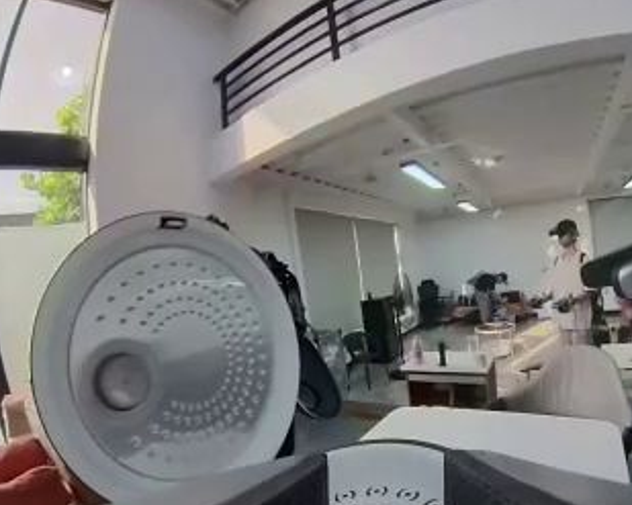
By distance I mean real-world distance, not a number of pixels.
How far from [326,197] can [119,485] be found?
4533mm

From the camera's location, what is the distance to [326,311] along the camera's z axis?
14.049ft

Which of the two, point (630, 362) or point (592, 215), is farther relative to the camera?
point (592, 215)

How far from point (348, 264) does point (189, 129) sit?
285.7cm

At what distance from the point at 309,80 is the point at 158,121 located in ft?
4.965

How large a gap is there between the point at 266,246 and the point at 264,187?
714mm

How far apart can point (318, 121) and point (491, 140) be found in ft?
6.797

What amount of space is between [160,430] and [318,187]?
14.400 feet

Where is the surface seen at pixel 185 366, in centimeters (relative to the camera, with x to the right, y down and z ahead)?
(-12.3, 10.1, 27.0)

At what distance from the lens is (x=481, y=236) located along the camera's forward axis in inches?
191.01

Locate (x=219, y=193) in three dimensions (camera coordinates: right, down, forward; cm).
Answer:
(-101.0, -62.8, 331.9)

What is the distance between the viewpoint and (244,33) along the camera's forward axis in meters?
3.445

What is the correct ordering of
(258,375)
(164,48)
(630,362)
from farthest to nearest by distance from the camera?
(164,48) > (630,362) > (258,375)

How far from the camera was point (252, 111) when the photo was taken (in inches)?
115.30

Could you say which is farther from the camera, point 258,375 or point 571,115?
point 571,115

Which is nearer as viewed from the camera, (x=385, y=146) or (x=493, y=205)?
(x=385, y=146)

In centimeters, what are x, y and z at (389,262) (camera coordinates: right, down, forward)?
(132.9, 17.1, 554.1)

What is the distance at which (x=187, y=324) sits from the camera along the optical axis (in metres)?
0.285

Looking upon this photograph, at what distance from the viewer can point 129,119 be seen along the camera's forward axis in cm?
270.9

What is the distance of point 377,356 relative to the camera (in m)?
4.209

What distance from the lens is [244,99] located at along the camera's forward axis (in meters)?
3.303

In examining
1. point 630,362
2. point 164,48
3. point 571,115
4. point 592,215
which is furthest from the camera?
point 592,215

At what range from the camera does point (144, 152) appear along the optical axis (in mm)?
2781
